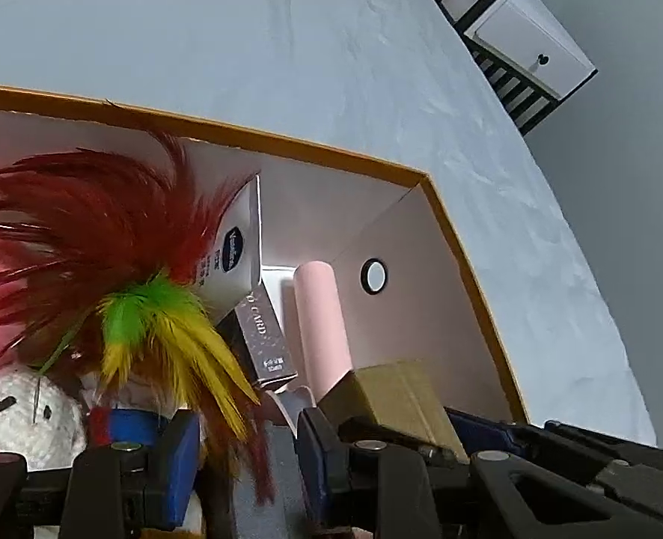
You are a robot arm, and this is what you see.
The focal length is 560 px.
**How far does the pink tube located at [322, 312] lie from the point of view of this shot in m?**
about 0.310 m

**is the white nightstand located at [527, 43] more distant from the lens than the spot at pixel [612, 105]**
no

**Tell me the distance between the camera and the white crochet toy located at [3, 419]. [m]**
about 0.180 m

